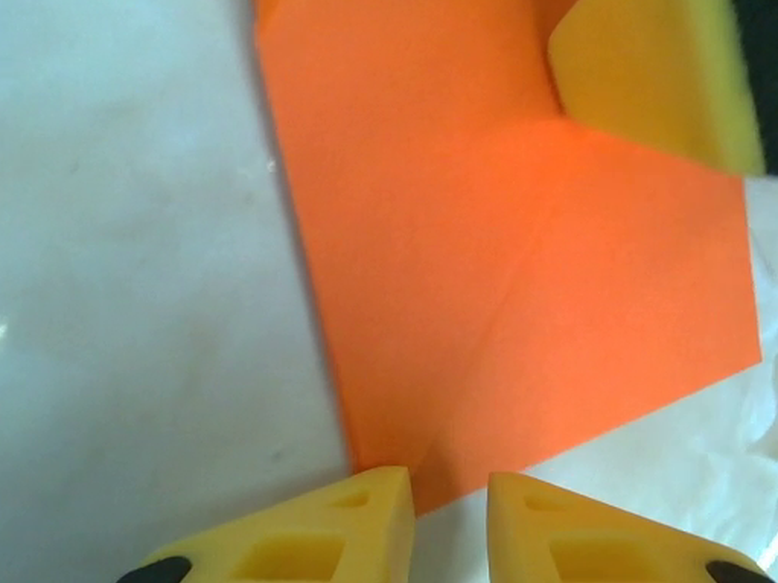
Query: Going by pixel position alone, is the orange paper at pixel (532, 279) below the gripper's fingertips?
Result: No.
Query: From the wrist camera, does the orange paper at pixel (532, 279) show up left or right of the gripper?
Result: Right for the orange paper at pixel (532, 279).
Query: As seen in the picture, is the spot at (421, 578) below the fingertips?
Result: Yes.
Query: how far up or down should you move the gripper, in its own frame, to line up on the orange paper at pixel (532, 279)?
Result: Go 27 millimetres up.
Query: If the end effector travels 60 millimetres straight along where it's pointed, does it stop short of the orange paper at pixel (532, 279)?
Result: No
